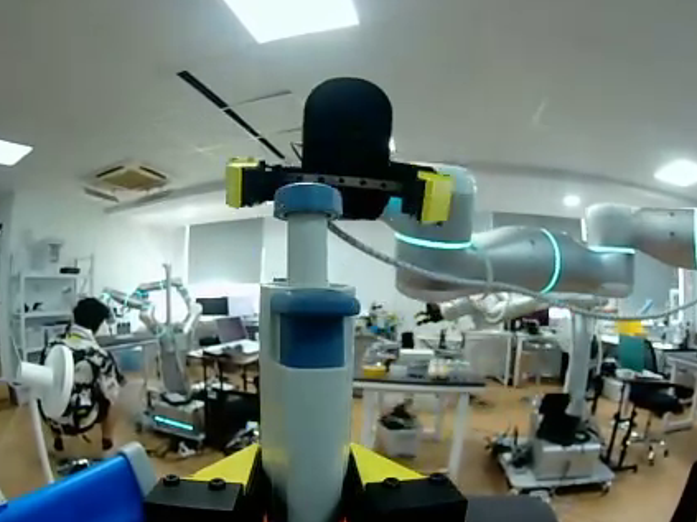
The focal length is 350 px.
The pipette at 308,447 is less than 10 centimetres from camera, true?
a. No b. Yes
b.

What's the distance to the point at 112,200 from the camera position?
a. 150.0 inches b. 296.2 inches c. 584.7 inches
a.

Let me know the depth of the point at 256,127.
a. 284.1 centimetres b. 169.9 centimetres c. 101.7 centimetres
a.

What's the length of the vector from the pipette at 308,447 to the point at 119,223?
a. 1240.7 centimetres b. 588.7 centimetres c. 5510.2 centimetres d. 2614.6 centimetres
b.

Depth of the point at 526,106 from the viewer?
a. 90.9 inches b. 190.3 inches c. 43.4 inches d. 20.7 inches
a.

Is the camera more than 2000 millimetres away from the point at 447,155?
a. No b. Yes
b.

